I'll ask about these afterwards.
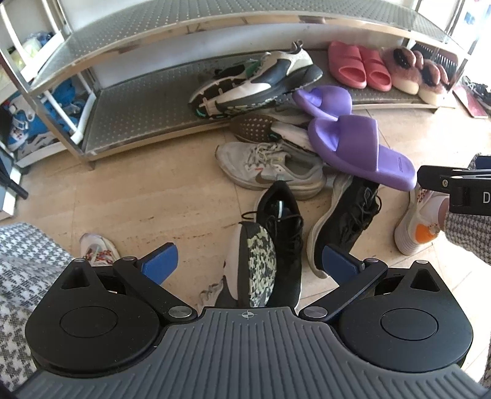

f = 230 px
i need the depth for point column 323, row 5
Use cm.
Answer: 34.4cm
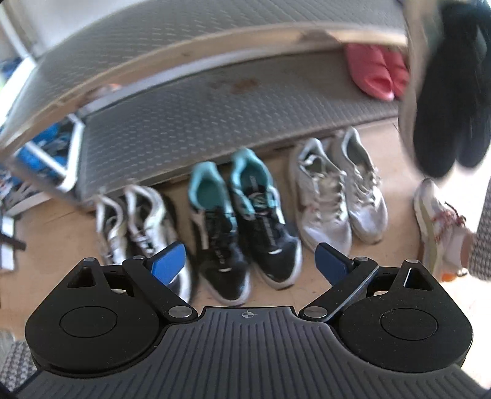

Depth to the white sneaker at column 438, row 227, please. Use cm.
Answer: 36.4cm
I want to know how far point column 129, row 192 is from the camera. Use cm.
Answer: 39.0cm
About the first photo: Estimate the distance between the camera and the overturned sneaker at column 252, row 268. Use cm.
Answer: 28.9cm
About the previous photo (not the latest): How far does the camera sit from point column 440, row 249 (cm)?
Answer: 43.2cm
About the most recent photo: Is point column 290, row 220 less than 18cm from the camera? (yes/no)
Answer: No
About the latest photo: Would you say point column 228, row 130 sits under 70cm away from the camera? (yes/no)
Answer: Yes
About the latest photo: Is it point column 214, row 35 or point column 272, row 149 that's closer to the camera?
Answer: Point column 214, row 35
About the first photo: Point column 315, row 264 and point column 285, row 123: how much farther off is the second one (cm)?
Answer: 8.4cm
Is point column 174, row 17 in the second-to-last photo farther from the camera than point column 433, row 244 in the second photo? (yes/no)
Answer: No
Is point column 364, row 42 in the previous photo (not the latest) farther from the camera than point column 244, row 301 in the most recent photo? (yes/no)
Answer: Yes
